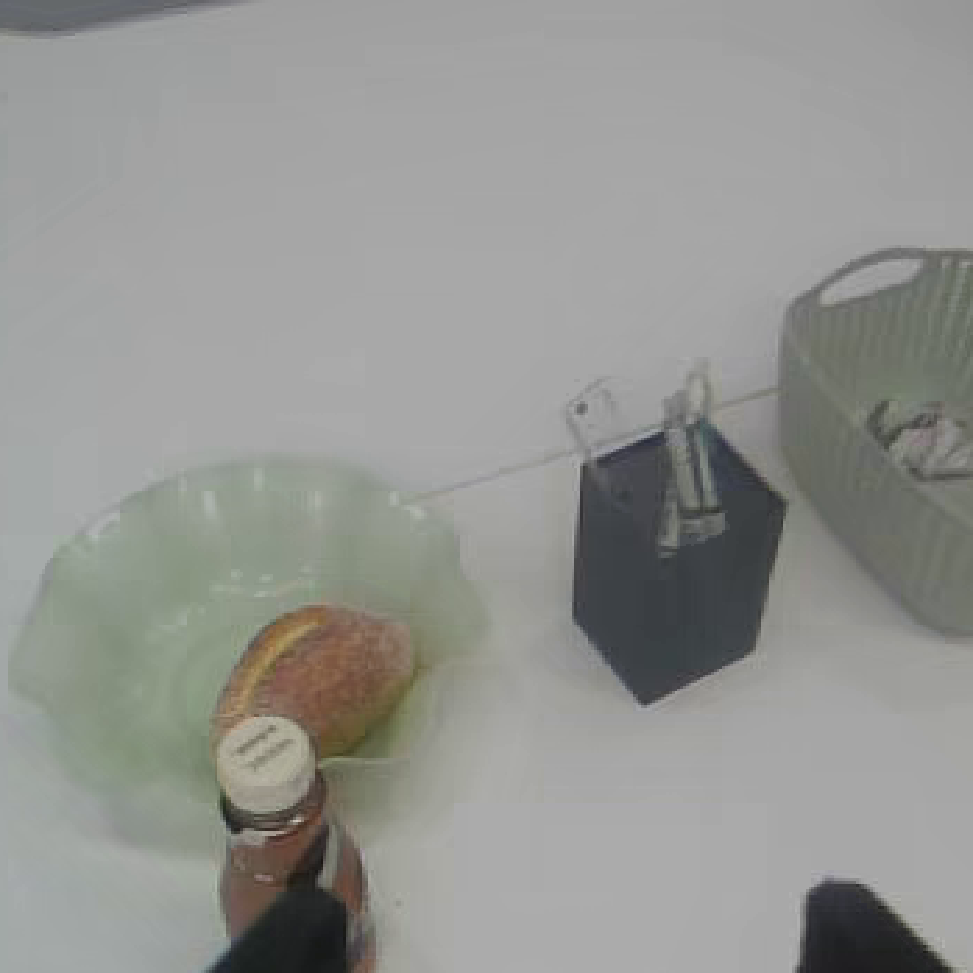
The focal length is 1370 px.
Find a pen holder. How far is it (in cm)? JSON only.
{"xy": [681, 572], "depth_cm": 62.3}
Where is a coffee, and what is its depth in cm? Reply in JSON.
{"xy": [296, 868], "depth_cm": 48.9}
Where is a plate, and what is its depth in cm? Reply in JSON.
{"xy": [112, 656], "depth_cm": 66.7}
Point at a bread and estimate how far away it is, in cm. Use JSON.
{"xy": [324, 678], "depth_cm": 60.8}
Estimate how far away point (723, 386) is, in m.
0.840
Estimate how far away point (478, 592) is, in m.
0.732
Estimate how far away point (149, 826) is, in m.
0.639
